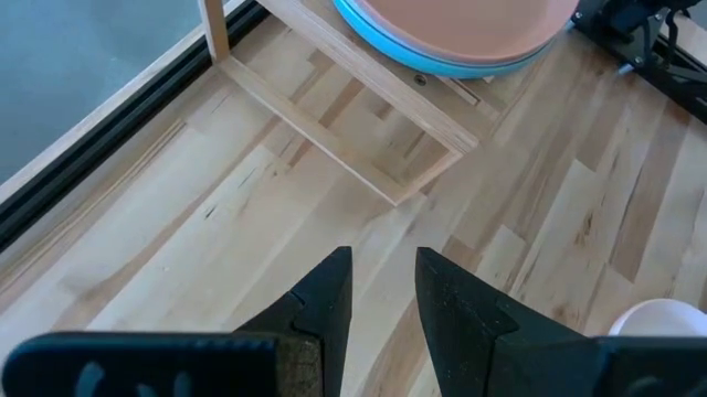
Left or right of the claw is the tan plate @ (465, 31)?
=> right
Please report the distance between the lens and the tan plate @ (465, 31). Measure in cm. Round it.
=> 23
